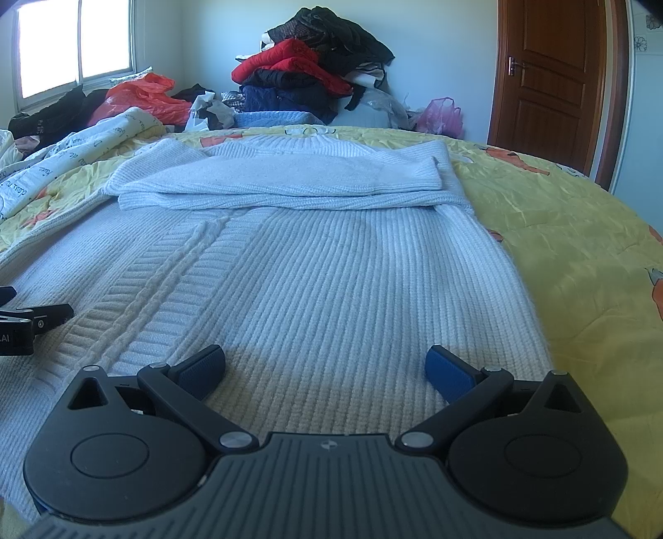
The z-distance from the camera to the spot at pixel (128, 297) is 0.173 metres.
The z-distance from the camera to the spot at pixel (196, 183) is 0.284 metres.
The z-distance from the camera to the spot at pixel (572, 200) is 0.332 metres.
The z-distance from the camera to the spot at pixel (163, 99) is 0.808 metres.
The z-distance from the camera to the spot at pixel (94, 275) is 0.192 metres.
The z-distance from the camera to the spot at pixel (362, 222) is 0.252 metres.
